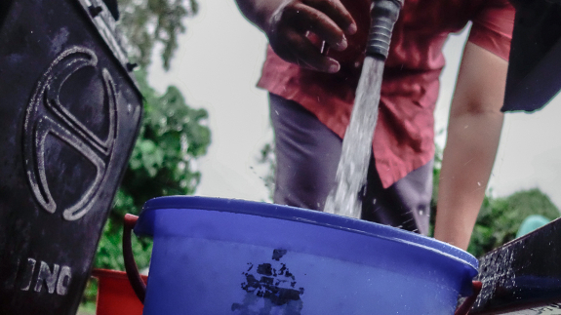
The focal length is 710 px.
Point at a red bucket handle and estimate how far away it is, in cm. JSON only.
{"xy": [143, 287], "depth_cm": 73.5}
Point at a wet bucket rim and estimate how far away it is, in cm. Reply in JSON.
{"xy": [303, 219], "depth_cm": 58.0}
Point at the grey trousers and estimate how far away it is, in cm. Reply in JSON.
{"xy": [319, 173], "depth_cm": 119.9}
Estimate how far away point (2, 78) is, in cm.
69.4
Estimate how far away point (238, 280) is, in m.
0.589
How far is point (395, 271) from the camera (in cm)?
59.7
